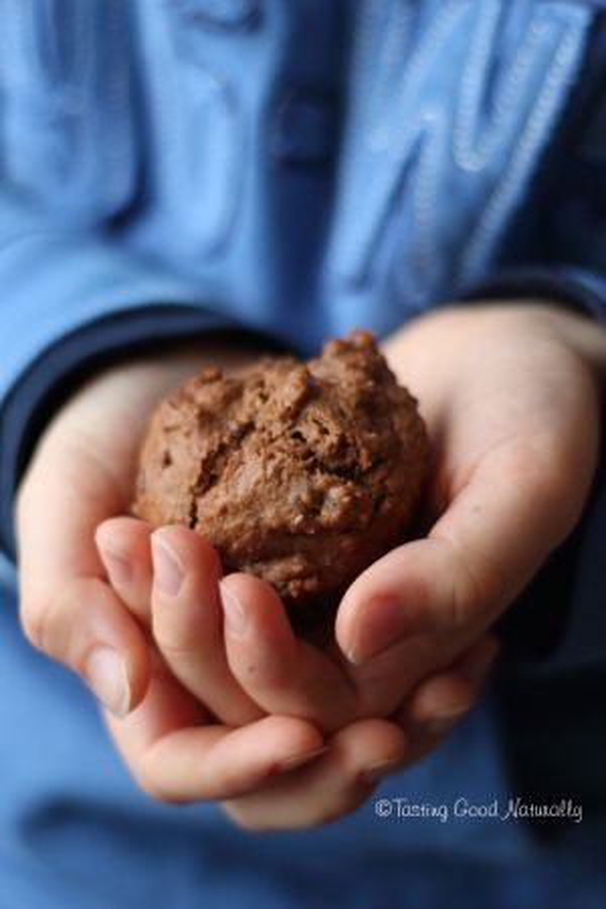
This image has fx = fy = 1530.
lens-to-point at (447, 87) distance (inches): 14
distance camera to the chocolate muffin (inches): 11
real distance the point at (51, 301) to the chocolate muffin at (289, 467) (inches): 4
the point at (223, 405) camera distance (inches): 11
